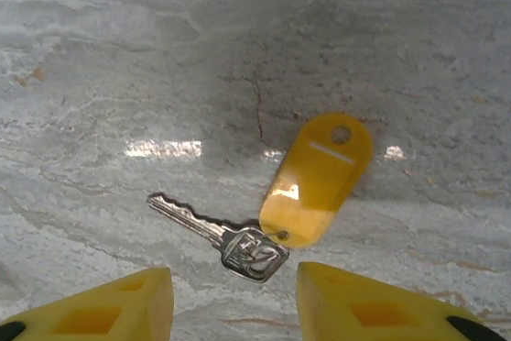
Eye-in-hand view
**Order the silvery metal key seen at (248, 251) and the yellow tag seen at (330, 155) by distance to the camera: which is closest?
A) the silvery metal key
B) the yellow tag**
B) the yellow tag

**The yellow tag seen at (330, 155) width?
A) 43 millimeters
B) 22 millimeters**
B) 22 millimeters

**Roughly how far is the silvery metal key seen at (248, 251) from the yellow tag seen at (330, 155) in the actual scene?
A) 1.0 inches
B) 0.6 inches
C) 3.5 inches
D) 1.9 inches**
D) 1.9 inches

